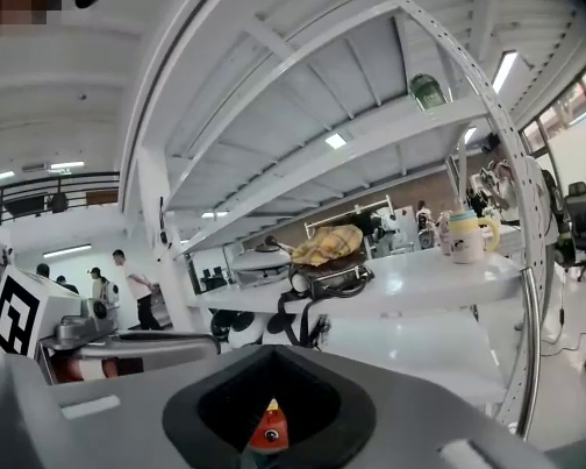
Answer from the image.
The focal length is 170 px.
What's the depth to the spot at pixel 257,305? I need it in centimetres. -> I'd say 73.3 cm.
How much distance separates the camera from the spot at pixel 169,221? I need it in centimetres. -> 141.6 cm, roughly.
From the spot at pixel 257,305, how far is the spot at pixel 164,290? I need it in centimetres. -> I'd say 123.4 cm.
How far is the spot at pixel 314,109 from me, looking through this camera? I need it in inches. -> Roughly 33.4 in from the viewpoint.
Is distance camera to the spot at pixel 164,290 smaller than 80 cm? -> Nope
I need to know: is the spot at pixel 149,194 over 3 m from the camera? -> Nope
